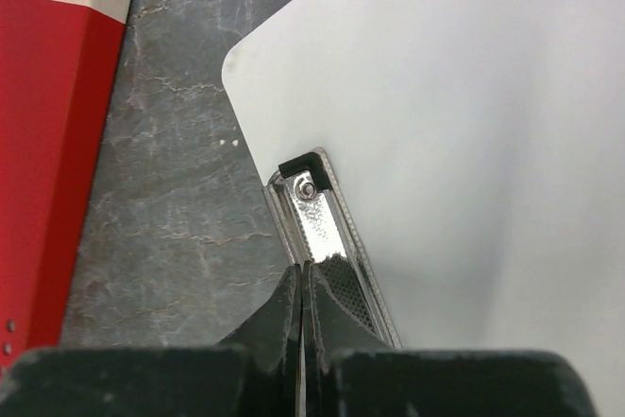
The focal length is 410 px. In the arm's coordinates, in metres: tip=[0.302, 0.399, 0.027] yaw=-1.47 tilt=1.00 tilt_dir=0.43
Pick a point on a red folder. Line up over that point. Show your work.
Red folder: pixel (16, 59)
Going straight down, the gripper lands at: (320, 271)
Offset right in the picture ~ -0.176 m
Offset up in the picture ~ 0.114 m
Picture right, in the arm's axes = (cos(yaw), sin(yaw)) = (cos(-1.47), sin(-1.47)) = (0.101, -0.995)
Picture up, in the arm's axes = (-sin(yaw), cos(yaw)) = (0.995, 0.101)
Move = offset right * picture right + offset up * picture up = -0.176 * (0.101, -0.995) + 0.114 * (0.995, 0.101) = (0.096, 0.187) m
Goal = tip + move = (0.302, 0.399) + (0.096, 0.187) = (0.398, 0.586) m
Distance to move = sqrt(0.096**2 + 0.187**2) = 0.210 m
Already lined up (within 0.02 m)? 0.210 >= 0.02, so no
